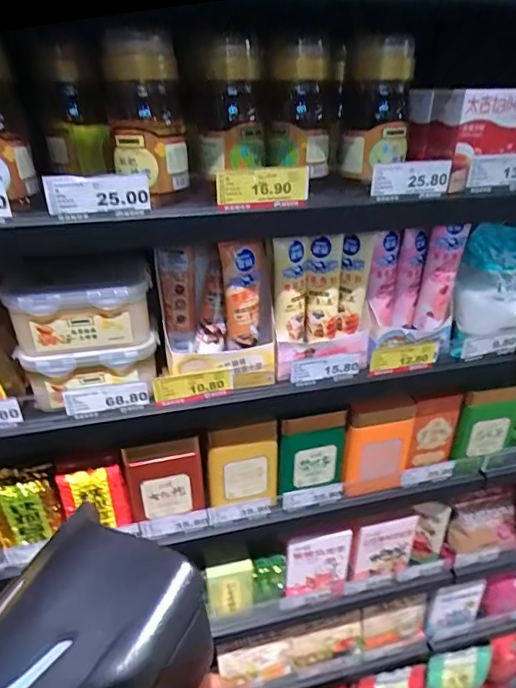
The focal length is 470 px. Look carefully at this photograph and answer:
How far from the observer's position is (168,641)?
104 millimetres

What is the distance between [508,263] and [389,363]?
0.20 m

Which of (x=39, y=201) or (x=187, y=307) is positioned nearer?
(x=39, y=201)

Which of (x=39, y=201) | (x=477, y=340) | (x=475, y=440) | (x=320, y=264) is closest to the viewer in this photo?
(x=39, y=201)

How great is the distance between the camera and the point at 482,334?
0.63 m

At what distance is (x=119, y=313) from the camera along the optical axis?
0.50 m

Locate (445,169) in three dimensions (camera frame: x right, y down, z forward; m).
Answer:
(0.198, -0.184, 0.494)

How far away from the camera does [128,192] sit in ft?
1.40

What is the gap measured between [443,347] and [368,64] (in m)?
0.36

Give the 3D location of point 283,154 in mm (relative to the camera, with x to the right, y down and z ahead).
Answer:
(27, -200, 494)

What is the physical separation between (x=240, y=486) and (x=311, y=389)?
19.0 cm

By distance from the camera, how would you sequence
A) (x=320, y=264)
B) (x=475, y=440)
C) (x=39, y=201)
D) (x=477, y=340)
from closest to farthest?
(x=39, y=201) → (x=320, y=264) → (x=477, y=340) → (x=475, y=440)

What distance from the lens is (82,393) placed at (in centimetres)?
51.8

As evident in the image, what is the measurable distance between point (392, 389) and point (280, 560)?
359 mm

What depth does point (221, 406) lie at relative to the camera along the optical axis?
1.841 ft

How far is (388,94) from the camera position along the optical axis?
482mm

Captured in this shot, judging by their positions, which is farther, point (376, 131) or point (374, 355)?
point (374, 355)

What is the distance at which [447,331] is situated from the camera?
0.62 metres

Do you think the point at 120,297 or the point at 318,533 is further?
the point at 318,533

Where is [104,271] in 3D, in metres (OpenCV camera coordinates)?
(-0.152, -0.072, 0.462)

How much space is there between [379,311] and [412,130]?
8.39 inches

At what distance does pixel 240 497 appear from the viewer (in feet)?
2.20
